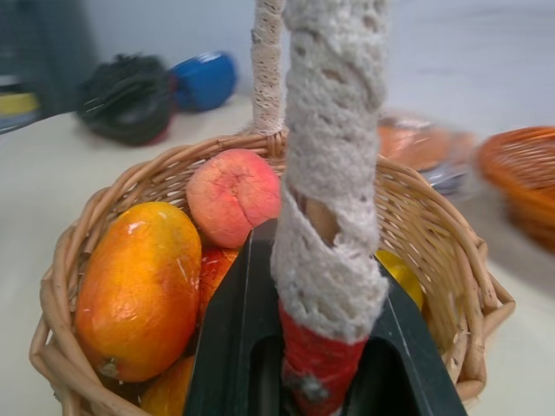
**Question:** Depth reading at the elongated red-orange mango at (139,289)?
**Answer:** about 15.3 centimetres

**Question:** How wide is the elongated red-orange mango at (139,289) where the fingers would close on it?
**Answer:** about 5.7 centimetres

